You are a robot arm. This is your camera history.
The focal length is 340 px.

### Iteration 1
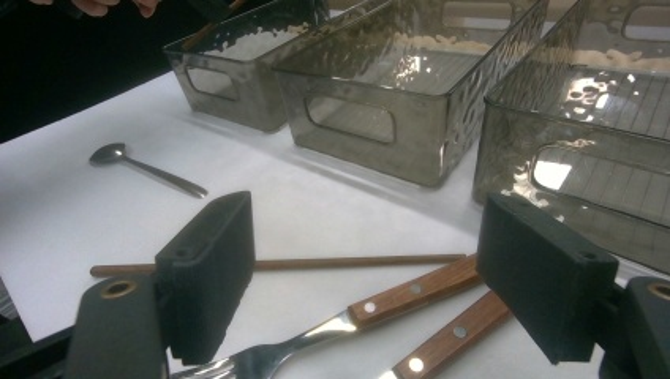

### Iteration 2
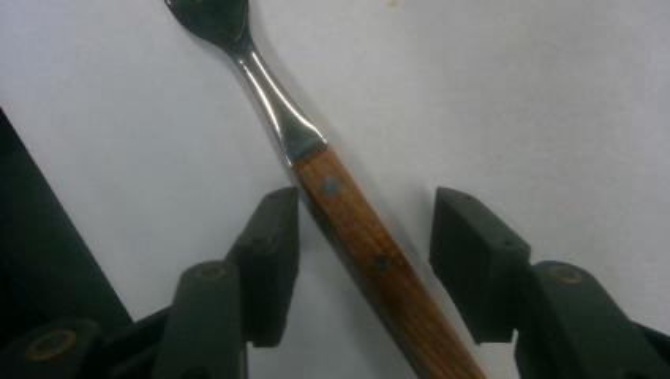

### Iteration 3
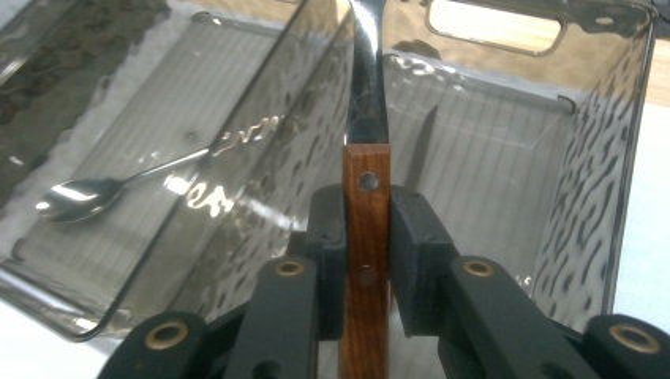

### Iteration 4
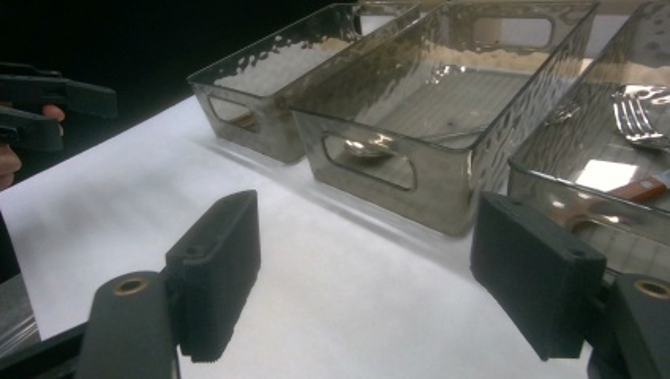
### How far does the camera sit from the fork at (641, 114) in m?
The camera's distance to the fork at (641, 114) comes out to 0.293 meters.

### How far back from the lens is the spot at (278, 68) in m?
Measured from the camera, the spot at (278, 68) is 0.474 meters away.

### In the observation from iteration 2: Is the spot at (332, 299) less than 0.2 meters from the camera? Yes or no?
yes

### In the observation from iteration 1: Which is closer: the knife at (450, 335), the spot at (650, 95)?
Measured from the camera, the closer of the knife at (450, 335) and the spot at (650, 95) is the knife at (450, 335).

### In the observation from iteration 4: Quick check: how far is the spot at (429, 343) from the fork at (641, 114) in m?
From the spot at (429, 343) to the fork at (641, 114) it is 0.278 meters.

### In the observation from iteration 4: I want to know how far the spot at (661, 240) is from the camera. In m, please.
The camera sees the spot at (661, 240) at a depth of 0.140 meters.

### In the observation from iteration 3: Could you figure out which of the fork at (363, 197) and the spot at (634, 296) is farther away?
Seen from the camera, of the fork at (363, 197) and the spot at (634, 296) the further one is the spot at (634, 296).

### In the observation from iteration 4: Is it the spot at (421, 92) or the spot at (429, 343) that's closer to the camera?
Between the spot at (421, 92) and the spot at (429, 343), the one that comes first in depth is the spot at (429, 343).

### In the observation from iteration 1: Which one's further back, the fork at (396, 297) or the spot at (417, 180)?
For the fork at (396, 297) versus the spot at (417, 180), the deeper object is the spot at (417, 180).

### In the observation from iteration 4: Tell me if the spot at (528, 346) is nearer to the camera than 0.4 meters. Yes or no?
yes

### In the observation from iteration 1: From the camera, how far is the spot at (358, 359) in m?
The spot at (358, 359) is at a depth of 0.173 meters.

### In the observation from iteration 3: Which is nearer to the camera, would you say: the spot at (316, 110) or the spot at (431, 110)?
Checking the spot at (316, 110) against the spot at (431, 110), the one with less depth is the spot at (316, 110).

